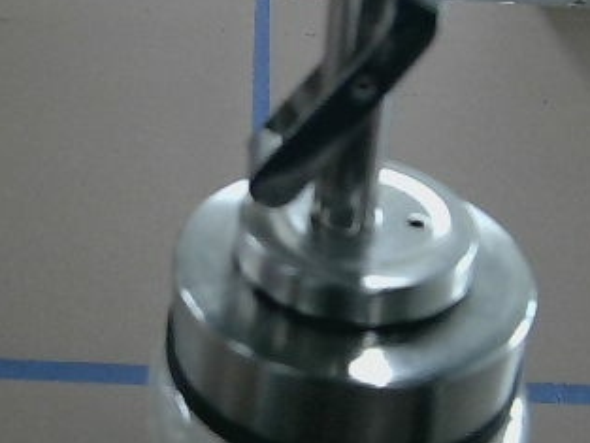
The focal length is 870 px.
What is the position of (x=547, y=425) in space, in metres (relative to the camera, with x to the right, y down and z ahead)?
(0.093, 0.075, 0.327)

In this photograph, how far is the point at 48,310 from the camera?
0.351 meters

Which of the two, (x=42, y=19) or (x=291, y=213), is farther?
(x=42, y=19)

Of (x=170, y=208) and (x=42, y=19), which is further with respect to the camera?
(x=42, y=19)

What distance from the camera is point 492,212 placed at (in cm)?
43.9

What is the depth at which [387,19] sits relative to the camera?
0.328ft

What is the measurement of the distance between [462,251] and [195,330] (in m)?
0.037

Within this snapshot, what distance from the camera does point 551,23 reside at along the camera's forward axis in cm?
64.7

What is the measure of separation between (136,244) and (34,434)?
0.115 meters

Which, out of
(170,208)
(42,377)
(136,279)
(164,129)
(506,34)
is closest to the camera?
(42,377)

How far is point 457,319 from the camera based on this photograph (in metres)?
0.115

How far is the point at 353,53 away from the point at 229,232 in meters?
0.034

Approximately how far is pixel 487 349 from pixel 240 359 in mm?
31

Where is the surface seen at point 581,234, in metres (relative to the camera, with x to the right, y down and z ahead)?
(0.138, 0.006, 0.431)

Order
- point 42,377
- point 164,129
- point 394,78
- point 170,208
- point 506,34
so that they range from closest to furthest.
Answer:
point 394,78 < point 42,377 < point 170,208 < point 164,129 < point 506,34

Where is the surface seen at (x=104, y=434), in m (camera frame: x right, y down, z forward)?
(-0.067, 0.075, 0.302)

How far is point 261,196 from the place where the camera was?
0.113 metres

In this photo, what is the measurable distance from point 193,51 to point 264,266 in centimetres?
46.6

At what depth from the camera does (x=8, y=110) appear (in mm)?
479

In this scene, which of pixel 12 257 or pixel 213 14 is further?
pixel 213 14

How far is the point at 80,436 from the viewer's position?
300 millimetres

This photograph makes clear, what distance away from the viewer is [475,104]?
534mm

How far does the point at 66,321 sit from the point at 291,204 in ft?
0.817
